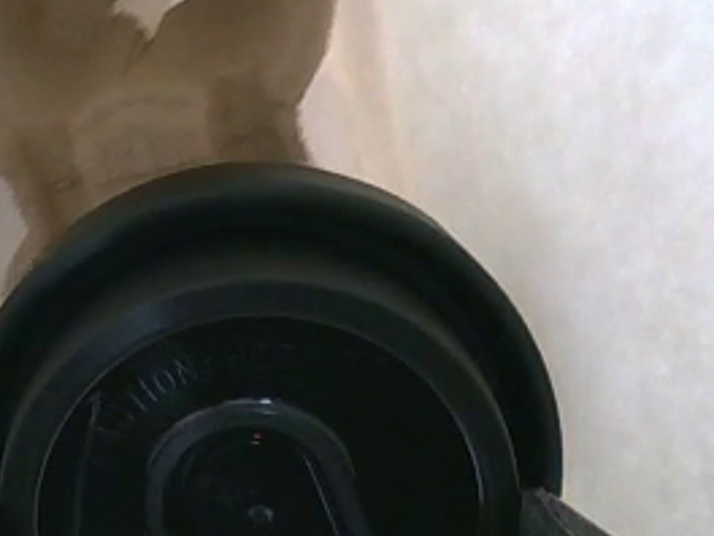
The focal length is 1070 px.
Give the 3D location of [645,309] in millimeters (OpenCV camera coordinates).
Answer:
(57, 9, 217)

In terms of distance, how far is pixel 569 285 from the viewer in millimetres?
224

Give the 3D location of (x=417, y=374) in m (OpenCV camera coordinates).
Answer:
(0.008, 0.014, 0.137)

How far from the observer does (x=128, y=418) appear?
0.13 metres

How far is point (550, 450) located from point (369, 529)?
0.093ft

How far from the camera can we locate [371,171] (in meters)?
0.24

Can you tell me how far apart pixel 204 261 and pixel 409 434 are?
3.5 cm

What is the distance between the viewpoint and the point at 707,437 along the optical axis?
21.6 cm

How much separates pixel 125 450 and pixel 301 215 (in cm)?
3.8

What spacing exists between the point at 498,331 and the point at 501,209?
8.6cm

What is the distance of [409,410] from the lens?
13.9 centimetres

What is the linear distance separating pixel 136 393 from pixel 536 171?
0.11 metres

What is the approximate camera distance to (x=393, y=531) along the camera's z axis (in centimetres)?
14.2

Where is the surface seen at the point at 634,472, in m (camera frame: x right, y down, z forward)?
(0.058, 0.043, 0.225)

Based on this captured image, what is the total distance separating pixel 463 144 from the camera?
0.746 feet

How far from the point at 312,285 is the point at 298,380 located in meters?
0.01

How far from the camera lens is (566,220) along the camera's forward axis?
0.22 metres

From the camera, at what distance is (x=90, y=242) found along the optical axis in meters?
0.14
